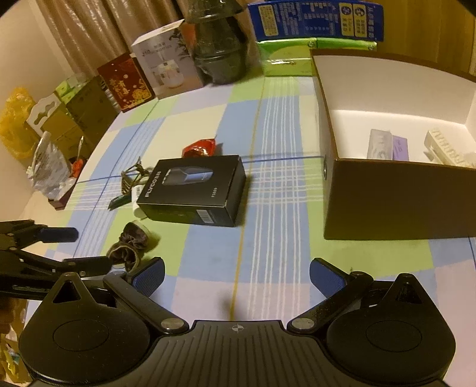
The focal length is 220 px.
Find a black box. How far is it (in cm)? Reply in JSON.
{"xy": [193, 190], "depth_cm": 25.2}
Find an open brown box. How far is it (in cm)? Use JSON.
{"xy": [398, 202], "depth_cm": 14.7}
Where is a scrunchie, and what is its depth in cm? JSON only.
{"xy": [129, 247], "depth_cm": 22.5}
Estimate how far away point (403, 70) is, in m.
0.224
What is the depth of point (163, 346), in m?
0.047
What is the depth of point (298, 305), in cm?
19.2
